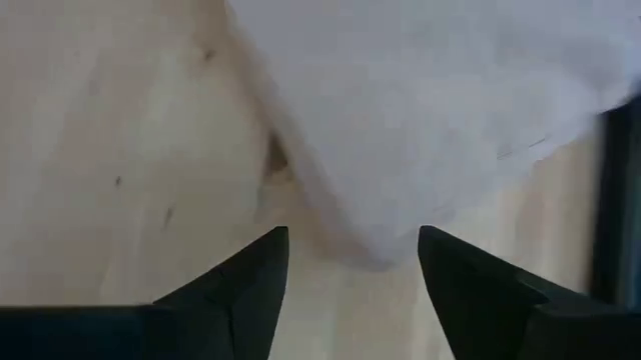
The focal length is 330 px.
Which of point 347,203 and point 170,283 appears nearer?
point 170,283

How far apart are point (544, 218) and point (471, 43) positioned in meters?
0.113

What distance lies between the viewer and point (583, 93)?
0.209 m

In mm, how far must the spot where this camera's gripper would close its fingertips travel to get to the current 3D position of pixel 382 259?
43

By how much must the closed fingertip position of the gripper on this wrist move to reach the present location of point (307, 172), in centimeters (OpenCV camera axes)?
(-1.6, -2.2, 2.3)

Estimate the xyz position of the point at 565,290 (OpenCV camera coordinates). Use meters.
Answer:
(0.048, 0.022, 0.064)

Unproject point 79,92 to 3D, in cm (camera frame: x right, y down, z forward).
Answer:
(-7.7, -2.8, 10.1)

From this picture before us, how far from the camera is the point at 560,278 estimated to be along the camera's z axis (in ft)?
0.653

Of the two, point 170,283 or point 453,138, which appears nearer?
point 170,283

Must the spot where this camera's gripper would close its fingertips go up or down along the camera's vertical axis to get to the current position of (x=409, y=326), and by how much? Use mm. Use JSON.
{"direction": "down", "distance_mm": 49}

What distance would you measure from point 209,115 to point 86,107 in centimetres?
3.7

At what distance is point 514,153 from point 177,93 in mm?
175

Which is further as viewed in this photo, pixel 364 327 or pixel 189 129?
pixel 364 327

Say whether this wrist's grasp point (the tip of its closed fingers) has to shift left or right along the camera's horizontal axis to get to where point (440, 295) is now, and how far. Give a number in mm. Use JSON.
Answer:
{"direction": "right", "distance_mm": 22}

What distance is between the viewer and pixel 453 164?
164mm

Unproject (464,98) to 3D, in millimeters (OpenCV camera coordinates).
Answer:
(74, -44, 168)

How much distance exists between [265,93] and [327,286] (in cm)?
8.2

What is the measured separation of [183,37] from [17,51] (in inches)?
1.85

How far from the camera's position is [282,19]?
0.129m

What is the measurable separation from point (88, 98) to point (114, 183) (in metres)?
0.028

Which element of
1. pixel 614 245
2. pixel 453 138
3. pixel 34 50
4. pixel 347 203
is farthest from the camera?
pixel 614 245

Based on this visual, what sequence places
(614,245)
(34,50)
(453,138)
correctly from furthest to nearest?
(614,245), (453,138), (34,50)

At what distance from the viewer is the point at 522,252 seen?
0.185 meters

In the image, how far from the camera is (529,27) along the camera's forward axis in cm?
18.6

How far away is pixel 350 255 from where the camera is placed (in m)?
0.139

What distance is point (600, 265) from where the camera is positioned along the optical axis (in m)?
0.211

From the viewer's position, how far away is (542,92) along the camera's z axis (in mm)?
194
